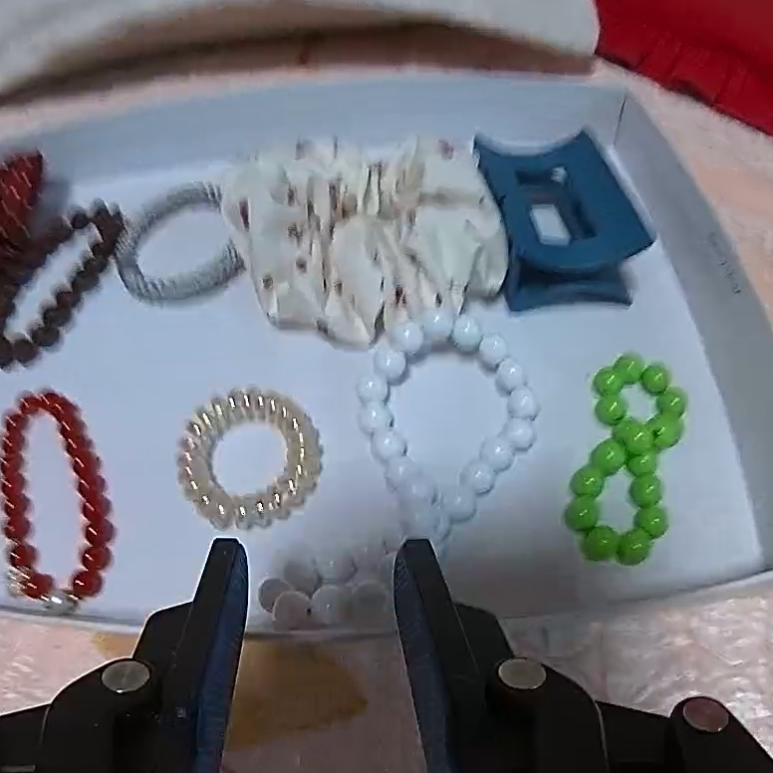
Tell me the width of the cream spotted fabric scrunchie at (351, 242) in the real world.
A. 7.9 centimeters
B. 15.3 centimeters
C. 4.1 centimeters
A.
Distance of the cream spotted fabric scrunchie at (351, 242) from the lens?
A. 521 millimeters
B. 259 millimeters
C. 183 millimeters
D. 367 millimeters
C.
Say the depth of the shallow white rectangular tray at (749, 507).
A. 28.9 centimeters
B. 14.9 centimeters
B.
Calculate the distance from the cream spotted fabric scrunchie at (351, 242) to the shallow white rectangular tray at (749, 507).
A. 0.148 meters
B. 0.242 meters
A.
